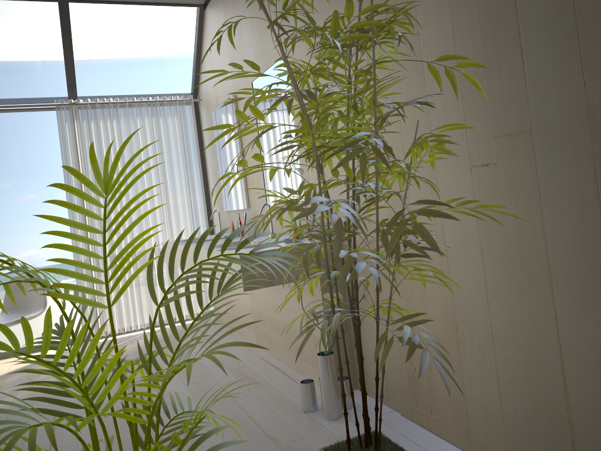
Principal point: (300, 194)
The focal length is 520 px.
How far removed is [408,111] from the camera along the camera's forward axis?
201cm

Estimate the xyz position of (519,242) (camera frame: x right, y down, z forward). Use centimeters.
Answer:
(66, 15, 158)

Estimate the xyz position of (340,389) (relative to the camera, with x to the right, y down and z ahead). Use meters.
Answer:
(0.18, 0.91, 2.42)

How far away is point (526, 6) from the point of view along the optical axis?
146 centimetres

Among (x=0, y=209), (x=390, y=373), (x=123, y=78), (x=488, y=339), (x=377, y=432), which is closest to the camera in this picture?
(x=377, y=432)

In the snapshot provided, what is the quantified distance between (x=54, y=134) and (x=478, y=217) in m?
14.5

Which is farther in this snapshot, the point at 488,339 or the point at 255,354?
the point at 255,354

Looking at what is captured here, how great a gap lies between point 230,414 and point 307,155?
1609 millimetres

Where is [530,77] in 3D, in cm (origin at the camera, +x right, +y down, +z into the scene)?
(65, -33, 147)

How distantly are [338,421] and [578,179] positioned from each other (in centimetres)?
151

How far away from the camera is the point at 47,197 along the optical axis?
45.1ft

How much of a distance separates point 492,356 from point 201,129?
3858 mm

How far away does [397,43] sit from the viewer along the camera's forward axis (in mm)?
2028

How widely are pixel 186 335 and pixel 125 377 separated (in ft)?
0.73

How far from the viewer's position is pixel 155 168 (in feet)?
15.6

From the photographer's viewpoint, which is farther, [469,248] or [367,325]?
[367,325]

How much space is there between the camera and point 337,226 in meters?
1.08

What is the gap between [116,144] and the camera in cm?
462

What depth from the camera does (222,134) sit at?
130 centimetres

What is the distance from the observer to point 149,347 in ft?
3.85

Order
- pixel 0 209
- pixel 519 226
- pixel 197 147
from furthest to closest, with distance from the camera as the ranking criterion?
pixel 0 209
pixel 197 147
pixel 519 226

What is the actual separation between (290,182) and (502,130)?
1718mm

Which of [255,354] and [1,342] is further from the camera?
[255,354]
